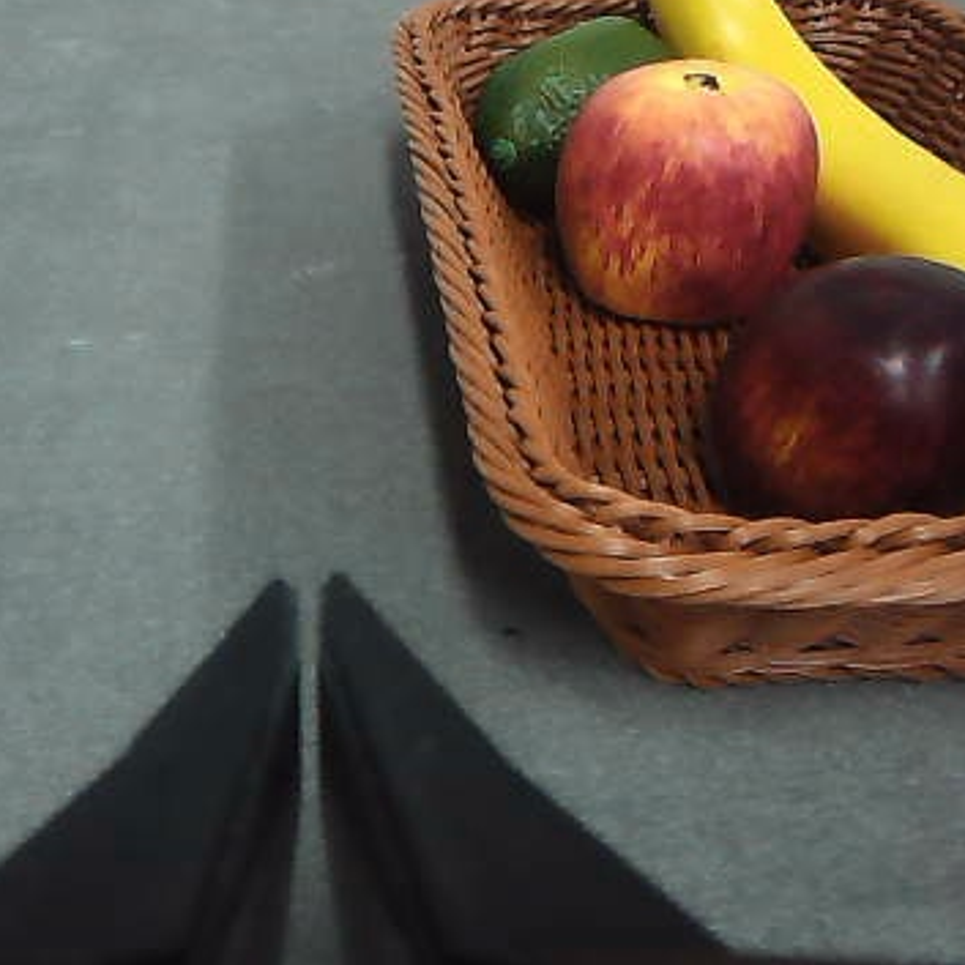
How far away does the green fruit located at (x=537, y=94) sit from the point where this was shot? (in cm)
Depth: 38.5 centimetres.
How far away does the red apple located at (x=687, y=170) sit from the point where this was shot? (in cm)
Depth: 31.8 centimetres.
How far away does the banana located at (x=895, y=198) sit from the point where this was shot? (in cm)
Depth: 34.2 centimetres.
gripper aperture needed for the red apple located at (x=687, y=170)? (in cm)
It measures about 6.6 centimetres.
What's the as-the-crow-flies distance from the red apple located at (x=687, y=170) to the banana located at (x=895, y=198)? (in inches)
2.7 inches
